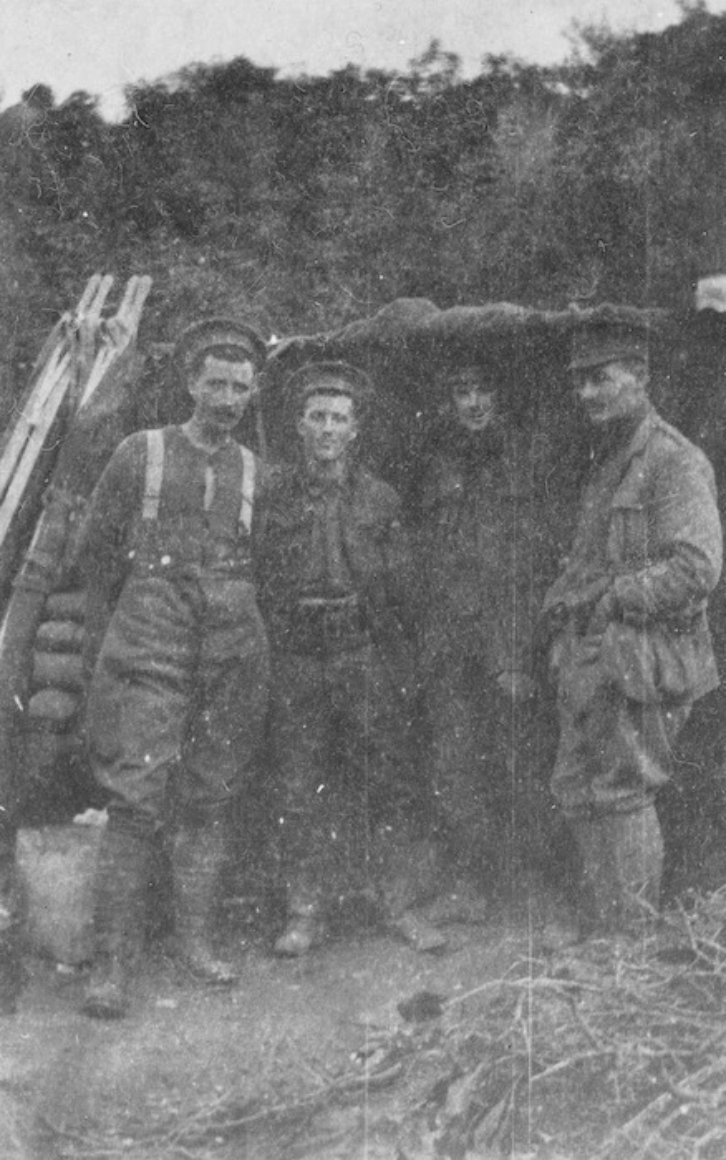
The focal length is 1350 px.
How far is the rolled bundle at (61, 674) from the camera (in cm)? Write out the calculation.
Edge pixels: (32, 672), (83, 672)
Physical size ≈ 14.2 cm
Size in pixels = 83 - 32 = 51 px
Depth = focal length · physical size / size in pixels = 1350 · 14.2 / 51 = 375.9 cm
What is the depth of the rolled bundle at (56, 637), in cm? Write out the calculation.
Edge pixels: (36, 636), (83, 637)
Physical size ≈ 12.9 cm
Size in pixels = √((83 - 36)² + (637 - 636)²) = 47 px
Depth = focal length · physical size / size in pixels = 1350 · 12.9 / 47 = 370.5 cm
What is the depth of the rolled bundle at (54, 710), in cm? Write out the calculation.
Edge pixels: (27, 710), (79, 710)
Physical size ≈ 14.3 cm
Size in pixels = 79 - 27 = 52 px
Depth = focal length · physical size / size in pixels = 1350 · 14.3 / 52 = 371.2 cm
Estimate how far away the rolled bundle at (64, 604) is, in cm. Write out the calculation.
Edge pixels: (45, 606), (86, 606)
Physical size ≈ 11.2 cm
Size in pixels = 86 - 45 = 41 px
Depth = focal length · physical size / size in pixels = 1350 · 11.2 / 41 = 368.8 cm
